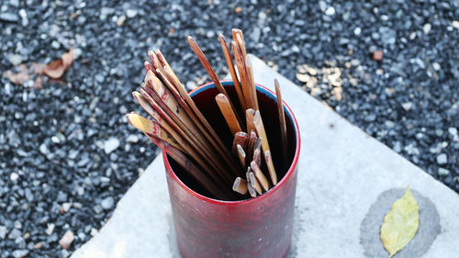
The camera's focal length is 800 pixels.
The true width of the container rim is 11 cm.
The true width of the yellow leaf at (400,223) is 4 cm.
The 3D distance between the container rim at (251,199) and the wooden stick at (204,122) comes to 7 cm.
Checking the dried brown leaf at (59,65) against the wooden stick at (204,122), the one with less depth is the wooden stick.
